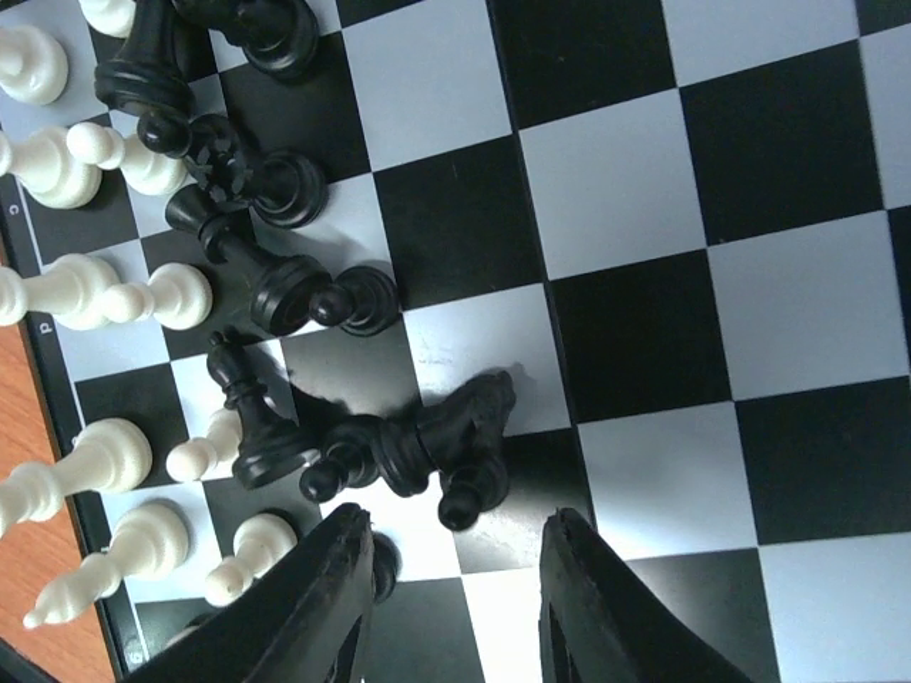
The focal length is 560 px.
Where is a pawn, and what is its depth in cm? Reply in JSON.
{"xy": [264, 539], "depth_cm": 13.2}
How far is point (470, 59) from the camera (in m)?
0.115
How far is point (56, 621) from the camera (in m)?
0.117
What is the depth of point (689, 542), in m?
0.118
